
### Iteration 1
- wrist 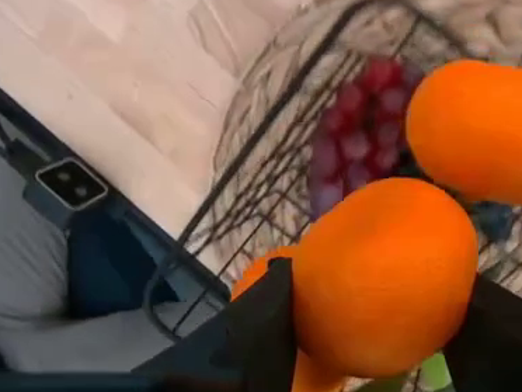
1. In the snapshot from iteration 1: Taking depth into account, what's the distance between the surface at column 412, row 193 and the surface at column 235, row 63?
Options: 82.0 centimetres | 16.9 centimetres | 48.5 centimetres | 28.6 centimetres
28.6 centimetres

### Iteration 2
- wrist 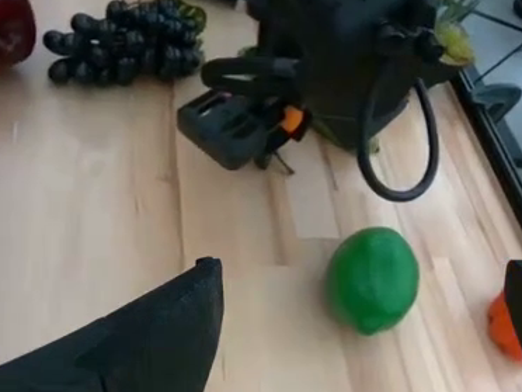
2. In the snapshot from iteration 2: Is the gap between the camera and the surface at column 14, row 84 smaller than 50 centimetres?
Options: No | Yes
Yes
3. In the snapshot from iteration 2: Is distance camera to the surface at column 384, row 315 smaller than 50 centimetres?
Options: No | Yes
Yes
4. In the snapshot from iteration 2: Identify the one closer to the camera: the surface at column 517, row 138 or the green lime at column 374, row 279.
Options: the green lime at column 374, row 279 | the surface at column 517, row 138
the green lime at column 374, row 279
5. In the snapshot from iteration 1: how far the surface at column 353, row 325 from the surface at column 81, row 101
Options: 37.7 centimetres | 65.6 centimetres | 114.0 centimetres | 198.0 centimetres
37.7 centimetres
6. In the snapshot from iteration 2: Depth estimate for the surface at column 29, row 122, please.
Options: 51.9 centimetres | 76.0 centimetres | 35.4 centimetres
35.4 centimetres
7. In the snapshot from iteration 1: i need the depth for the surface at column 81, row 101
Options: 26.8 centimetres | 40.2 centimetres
40.2 centimetres
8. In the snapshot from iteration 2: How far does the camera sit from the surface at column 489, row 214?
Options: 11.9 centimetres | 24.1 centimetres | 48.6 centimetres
48.6 centimetres
